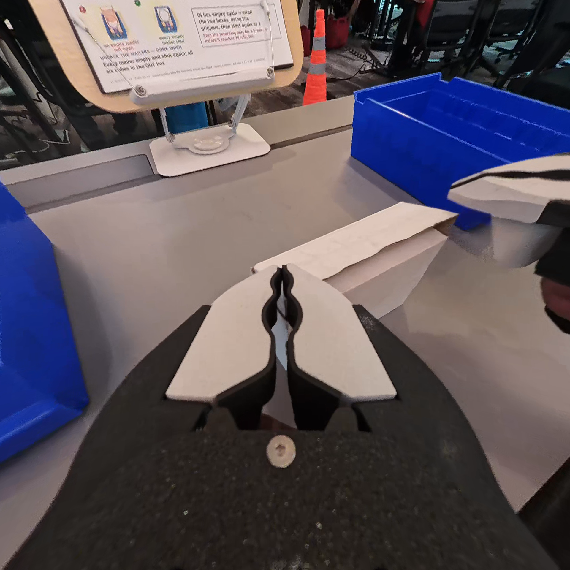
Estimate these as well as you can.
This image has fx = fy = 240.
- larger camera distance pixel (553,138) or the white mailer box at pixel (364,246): pixel (553,138)
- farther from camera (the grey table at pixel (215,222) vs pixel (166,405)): the grey table at pixel (215,222)
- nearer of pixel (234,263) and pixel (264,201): pixel (234,263)
